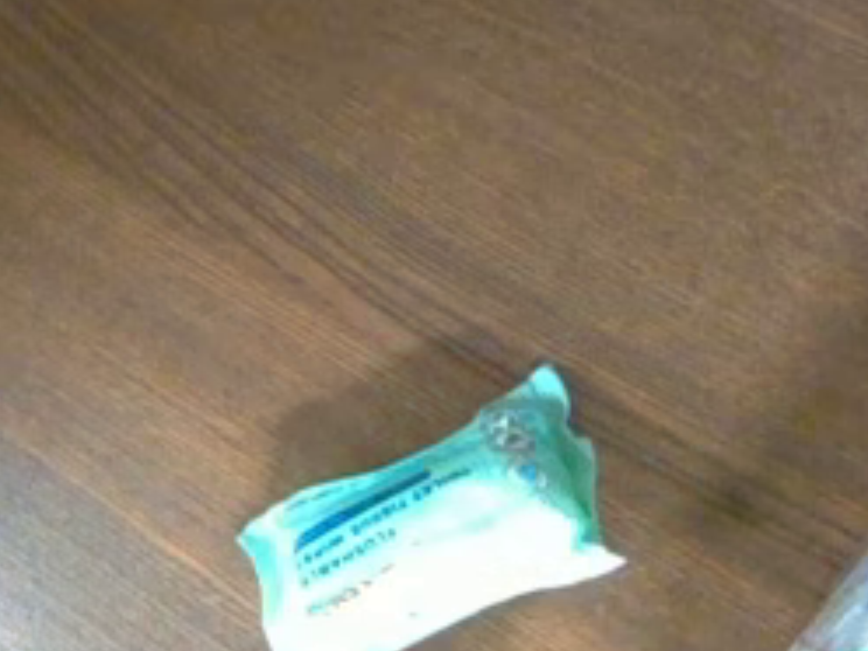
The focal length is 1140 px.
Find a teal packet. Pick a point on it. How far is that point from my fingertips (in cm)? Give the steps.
Where the fingertips would meet: at (359, 583), depth ≈ 9.5 cm
Teal packet: at (411, 544), depth ≈ 33.8 cm
Ahead = object depth − fingertip depth = 33.8 − 9.5 = 24.3 cm
Right of the fingertips ≈ 1.3 cm
Down from the fingertips ≈ 7.4 cm
Straight-line distance = √(ahead² + right² + down²) = √(24.3² + 1.3² + 7.4²) = 25.4 cm
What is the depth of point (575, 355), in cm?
39.0
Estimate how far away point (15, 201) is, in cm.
44.5
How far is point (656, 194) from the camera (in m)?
0.400
